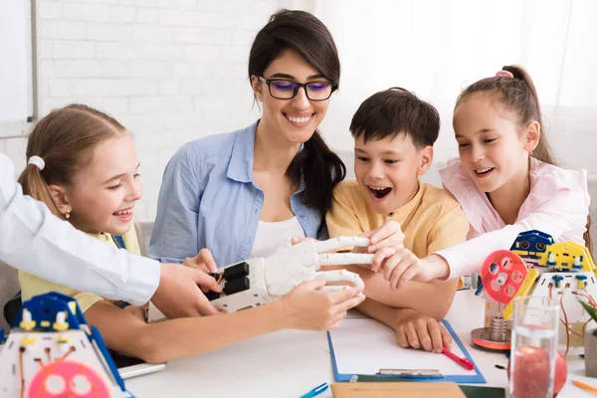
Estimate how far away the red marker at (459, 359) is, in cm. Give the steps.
Edge pixels: (442, 348), (473, 369)
True size parallel to the image plane ≈ 6.8 cm
Apparent size = √((473 − 442)² + (369 − 348)²) = 37 px
Focal length ≈ 700 px
Depth = focal length × true size / apparent size = 700 × 6.8 / 37 = 128.6 cm
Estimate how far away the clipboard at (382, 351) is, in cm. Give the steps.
Edge pixels: (329, 349), (468, 351)
True size parallel to the image plane ≈ 25.9 cm
Apparent size = √((468 − 329)² + (351 − 349)²) = 139 px
Depth = focal length × true size / apparent size = 700 × 25.9 / 139 = 130.4 cm
